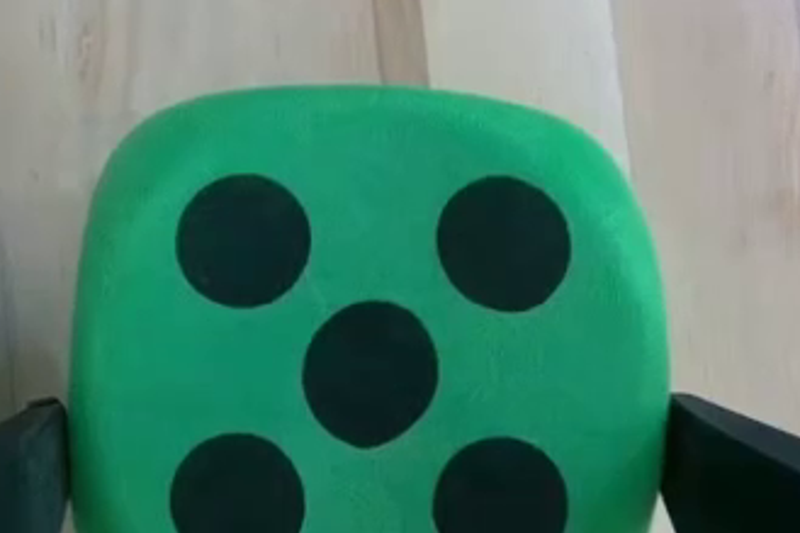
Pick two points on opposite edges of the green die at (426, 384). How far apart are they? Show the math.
True size ≈ 7.6 cm
Endpoints: (71, 384), (667, 384)
Size in pixels = 667 - 71 = 596 px
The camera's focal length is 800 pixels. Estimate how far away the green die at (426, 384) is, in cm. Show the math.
Distance = focal length · true size / size in pixels = 800 · 7.6 / 596 = 10.2 cm
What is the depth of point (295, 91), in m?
0.105
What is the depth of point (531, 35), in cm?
18.4
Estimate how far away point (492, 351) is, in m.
0.100
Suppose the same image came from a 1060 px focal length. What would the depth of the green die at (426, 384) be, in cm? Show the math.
Distance = focal length · true size / size in pixels = 1060 · 7.6 / 596 = 13.5 cm
